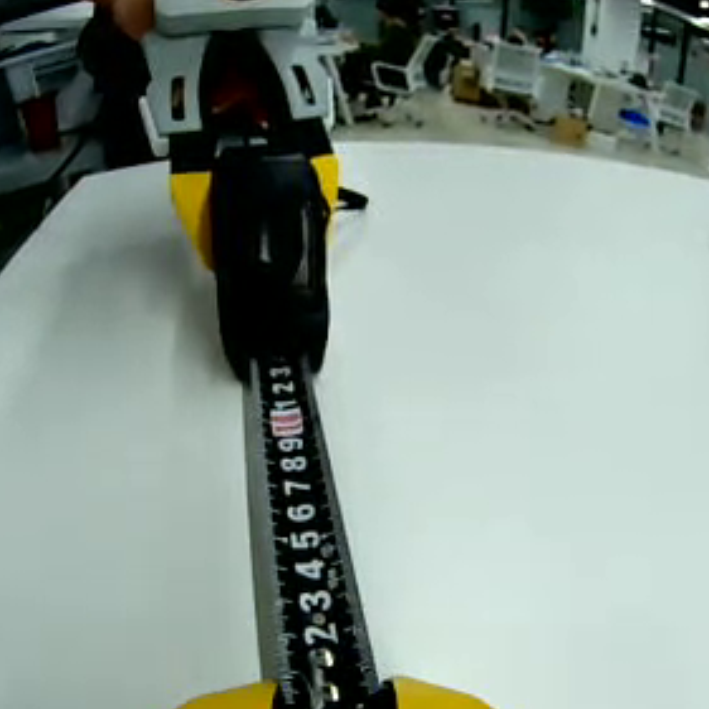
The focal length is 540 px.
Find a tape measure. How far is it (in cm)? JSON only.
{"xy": [309, 601], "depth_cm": 13.3}
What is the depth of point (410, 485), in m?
0.175
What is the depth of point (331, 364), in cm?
22.0
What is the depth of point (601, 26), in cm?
368.0
